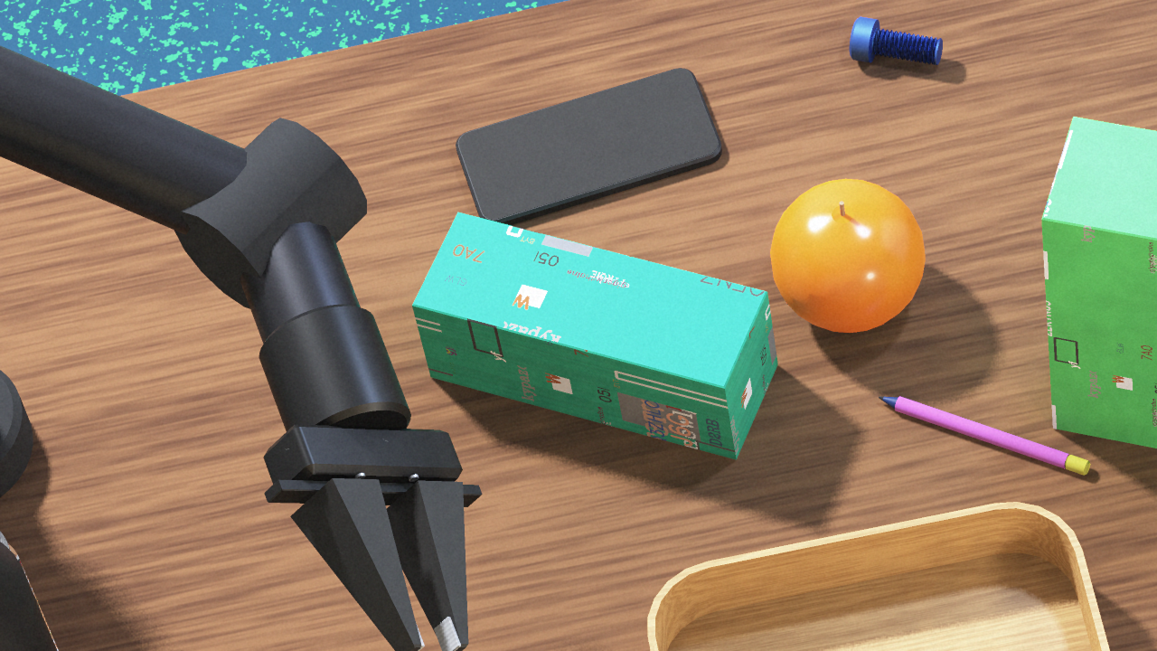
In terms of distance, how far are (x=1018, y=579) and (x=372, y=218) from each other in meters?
0.437

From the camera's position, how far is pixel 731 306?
7.656ft

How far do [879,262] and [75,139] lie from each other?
451mm

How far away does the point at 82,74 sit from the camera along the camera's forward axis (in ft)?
11.958

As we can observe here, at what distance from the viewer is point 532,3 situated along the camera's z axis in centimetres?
363.1

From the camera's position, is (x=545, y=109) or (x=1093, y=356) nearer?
(x=1093, y=356)

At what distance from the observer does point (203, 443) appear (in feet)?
7.906

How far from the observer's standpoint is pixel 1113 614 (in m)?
2.282

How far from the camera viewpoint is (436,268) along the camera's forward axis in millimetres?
2370

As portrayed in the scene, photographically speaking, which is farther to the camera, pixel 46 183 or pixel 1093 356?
pixel 46 183

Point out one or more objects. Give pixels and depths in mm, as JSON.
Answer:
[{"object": "phone", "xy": [588, 147], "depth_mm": 2483}, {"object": "bolt", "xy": [891, 43], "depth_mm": 2487}]

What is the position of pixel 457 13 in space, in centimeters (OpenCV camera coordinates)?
(-9.9, -25.7, 363.5)

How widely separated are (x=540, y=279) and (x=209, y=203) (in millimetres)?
259

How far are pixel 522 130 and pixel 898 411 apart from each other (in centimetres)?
28.7

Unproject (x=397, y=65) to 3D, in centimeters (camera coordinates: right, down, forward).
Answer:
(-10.5, -15.0, 254.3)

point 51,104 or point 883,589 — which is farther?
point 883,589

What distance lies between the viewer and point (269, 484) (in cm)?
239.0

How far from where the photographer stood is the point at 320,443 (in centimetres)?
209.5
